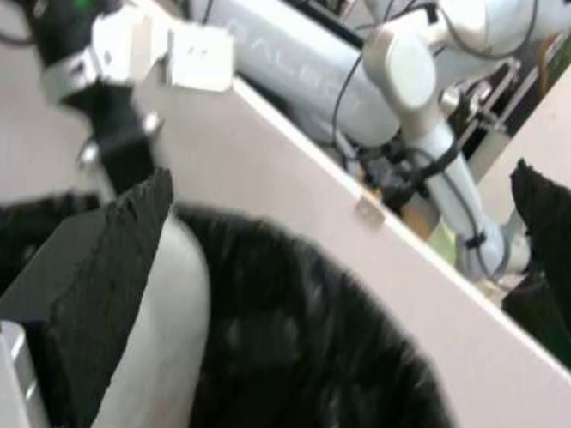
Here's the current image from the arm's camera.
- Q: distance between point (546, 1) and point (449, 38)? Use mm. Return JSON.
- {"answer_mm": 178}
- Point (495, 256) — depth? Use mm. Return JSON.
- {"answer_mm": 813}
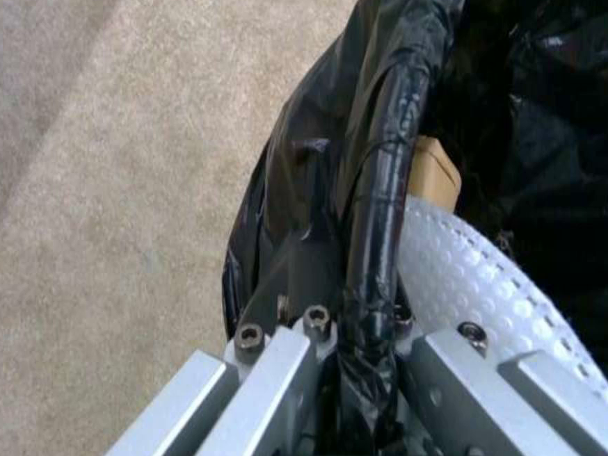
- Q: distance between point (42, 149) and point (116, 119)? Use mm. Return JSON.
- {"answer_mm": 90}
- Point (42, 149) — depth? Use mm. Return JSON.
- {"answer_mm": 410}
